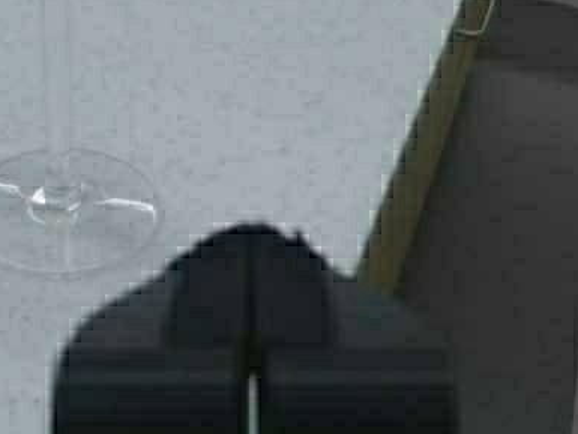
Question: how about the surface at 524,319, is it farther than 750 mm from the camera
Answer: yes

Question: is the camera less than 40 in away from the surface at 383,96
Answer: yes

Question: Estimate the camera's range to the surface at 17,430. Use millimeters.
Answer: about 289 mm

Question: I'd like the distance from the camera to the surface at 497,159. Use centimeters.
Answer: about 192 cm

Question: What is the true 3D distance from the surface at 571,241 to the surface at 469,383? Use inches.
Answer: about 16 in

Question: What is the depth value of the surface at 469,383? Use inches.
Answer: about 58 in

